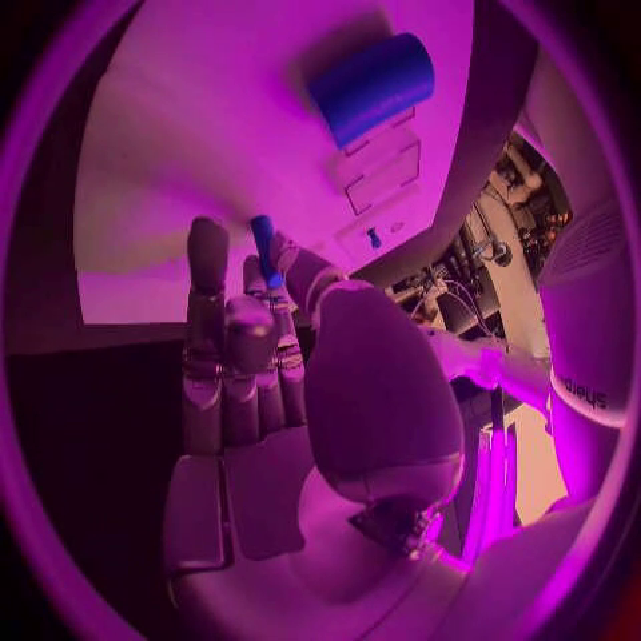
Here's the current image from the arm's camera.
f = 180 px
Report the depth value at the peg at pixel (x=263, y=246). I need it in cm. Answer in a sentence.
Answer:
The estimated depth of the peg at pixel (x=263, y=246) from the camera is 12.0 centimetres.
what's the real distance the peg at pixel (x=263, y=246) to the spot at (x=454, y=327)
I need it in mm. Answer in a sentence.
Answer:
The real-world distance between the peg at pixel (x=263, y=246) and the spot at (x=454, y=327) is approximately 1606 millimetres.
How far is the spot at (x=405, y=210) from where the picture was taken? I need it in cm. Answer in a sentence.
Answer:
From the viewpoint of this photo, the spot at (x=405, y=210) is 20.7 centimetres away.
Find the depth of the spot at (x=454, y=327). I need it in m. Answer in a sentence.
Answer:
In this image, the depth of the spot at (x=454, y=327) is roughly 1.217 metres.
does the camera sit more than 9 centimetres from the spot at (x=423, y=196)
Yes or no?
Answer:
Yes
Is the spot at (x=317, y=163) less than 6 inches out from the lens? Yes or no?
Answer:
Yes
